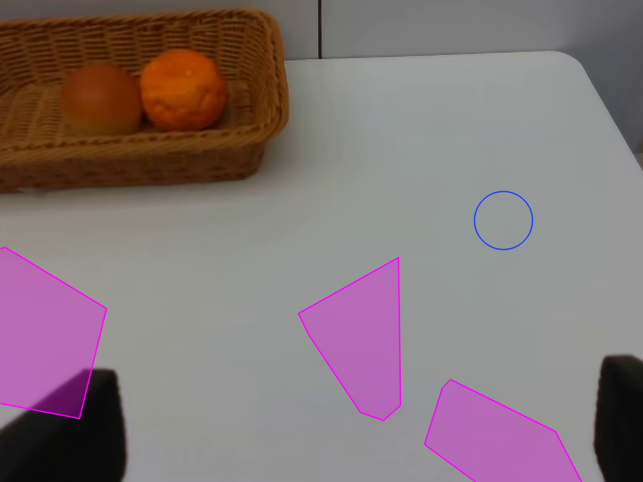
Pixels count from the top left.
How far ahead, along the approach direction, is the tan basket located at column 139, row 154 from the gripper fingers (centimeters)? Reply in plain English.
About 35.8 centimeters.
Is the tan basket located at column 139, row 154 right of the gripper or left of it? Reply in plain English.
Pretty sure it's left.
